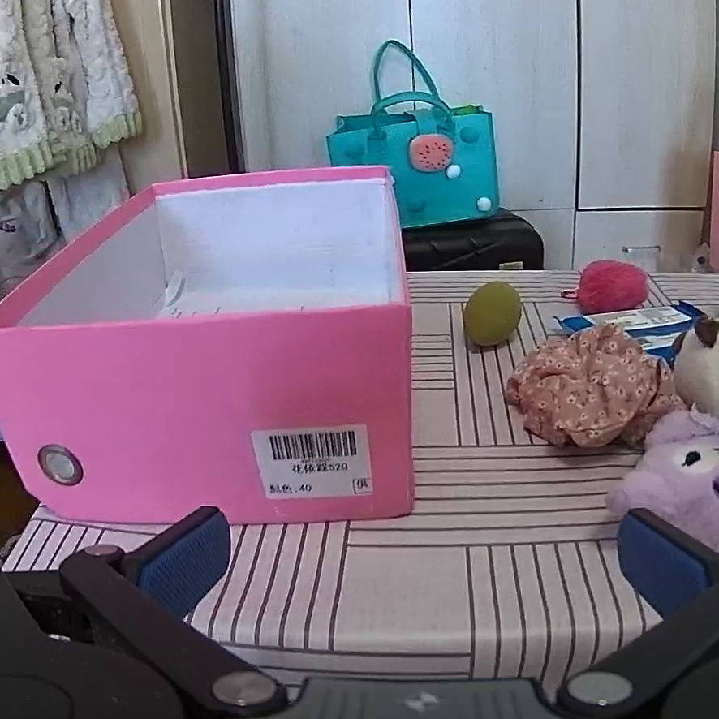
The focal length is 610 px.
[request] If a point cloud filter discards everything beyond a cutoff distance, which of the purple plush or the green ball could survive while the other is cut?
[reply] The purple plush.
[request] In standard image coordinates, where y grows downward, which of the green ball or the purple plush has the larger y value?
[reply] The purple plush.
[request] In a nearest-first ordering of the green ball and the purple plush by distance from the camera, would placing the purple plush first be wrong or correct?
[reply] Correct.
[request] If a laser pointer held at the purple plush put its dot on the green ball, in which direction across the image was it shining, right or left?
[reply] Left.
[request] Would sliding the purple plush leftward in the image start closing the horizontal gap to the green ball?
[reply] Yes.
